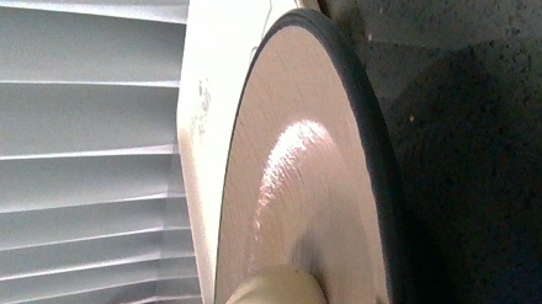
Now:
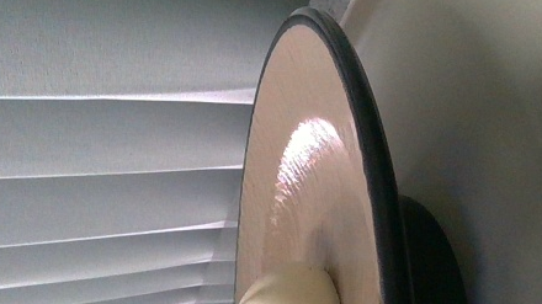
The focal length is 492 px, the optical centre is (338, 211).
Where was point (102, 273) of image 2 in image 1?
[78, 201]
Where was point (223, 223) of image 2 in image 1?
[172, 144]
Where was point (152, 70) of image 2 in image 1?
out of view
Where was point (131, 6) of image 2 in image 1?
out of view
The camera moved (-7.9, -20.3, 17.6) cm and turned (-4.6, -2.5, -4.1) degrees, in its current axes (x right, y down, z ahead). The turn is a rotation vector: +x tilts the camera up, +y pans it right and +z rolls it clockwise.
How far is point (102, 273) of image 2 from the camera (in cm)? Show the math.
Same point in image 1: (78, 201)
Lens distortion: small
With the camera's turn undone = (78, 201) rotated by (4.6, 2.5, 4.1) degrees = (106, 144)
Disparity in y = 144 − 273 = -129 px
Pixels from centre = 144 − 211 = -67 px
Depth = (focal length × move down − pixels from centre × move ahead) ÷ disparity = (492 × (-20.3) − (-67) × 17.6) ÷ (-129) = (-9987.6 − (-1179.2)) ÷ (-129) = -8808.4 ÷ (-129) = 68.3 cm
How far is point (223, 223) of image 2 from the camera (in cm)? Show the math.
Same point in image 1: (172, 144)
Lens distortion: small
With the camera's turn undone = (172, 144) rotated by (4.6, 2.5, 4.1) degrees = (200, 93)
Disparity in y = 93 − 223 = -130 px
Pixels from centre = 93 − 211 = -118 px
Depth = (focal length × move down − pixels from centre × move ahead) ÷ disparity = (492 × (-20.3) − (-118) × 17.6) ÷ (-130) = (-9987.6 − (-2076.8)) ÷ (-130) = -7910.8 ÷ (-130) = 60.9 cm
